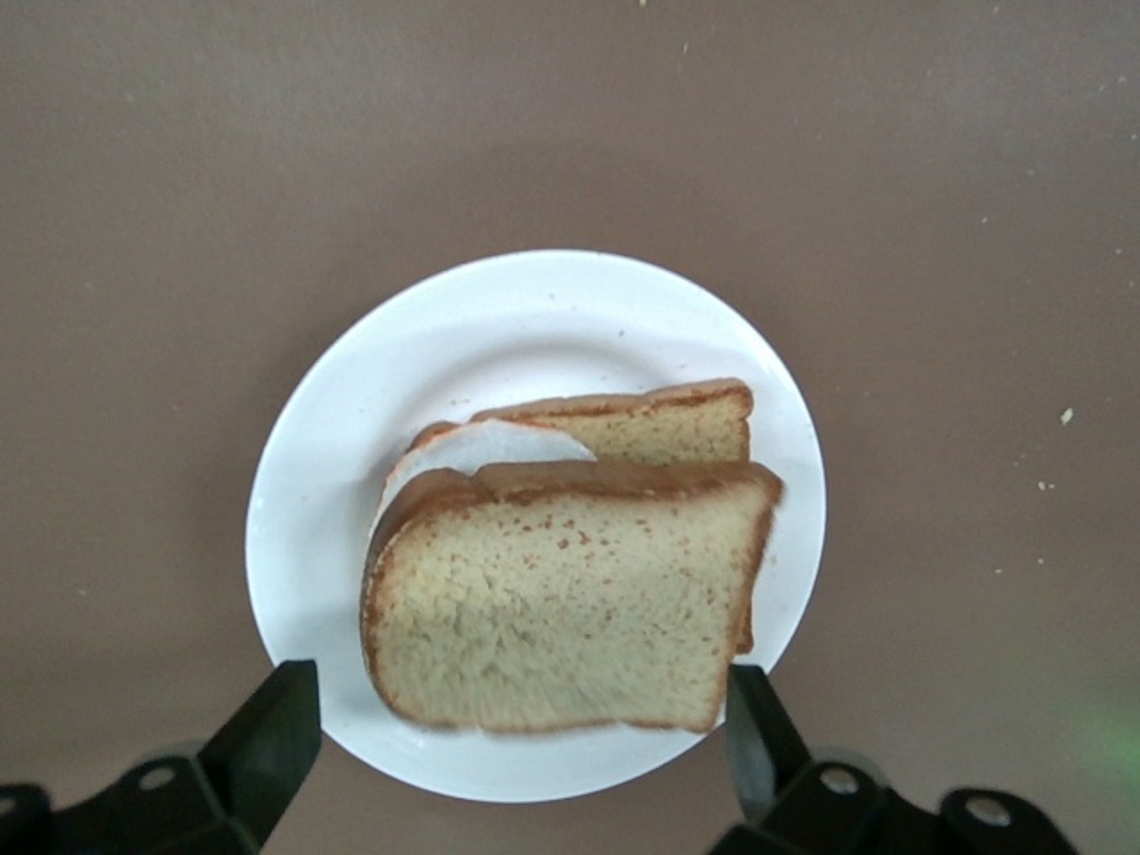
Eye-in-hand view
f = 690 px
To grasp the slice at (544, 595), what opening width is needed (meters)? 0.088
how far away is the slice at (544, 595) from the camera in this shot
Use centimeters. 21.4
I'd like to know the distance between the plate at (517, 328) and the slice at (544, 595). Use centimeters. 9.6
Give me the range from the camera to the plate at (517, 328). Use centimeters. 25.0
